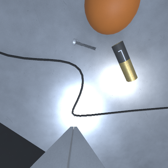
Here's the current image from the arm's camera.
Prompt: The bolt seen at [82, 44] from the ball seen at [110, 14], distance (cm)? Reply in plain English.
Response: That's roughly 6 cm.

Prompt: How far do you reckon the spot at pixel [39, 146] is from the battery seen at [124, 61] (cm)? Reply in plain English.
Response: Best guess: 23 cm.

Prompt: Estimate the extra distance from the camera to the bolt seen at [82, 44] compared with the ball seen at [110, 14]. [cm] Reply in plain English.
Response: Approximately 5 cm.

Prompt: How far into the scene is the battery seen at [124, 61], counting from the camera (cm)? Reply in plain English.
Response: About 14 cm.

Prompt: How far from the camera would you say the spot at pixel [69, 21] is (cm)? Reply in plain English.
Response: It's roughly 14 cm from the lens.

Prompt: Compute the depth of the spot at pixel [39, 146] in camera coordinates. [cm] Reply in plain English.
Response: It's about 20 cm away.

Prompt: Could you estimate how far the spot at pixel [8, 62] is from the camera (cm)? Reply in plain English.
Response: It's about 15 cm away.

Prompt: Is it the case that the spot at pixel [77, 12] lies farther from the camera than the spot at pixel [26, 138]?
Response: nope

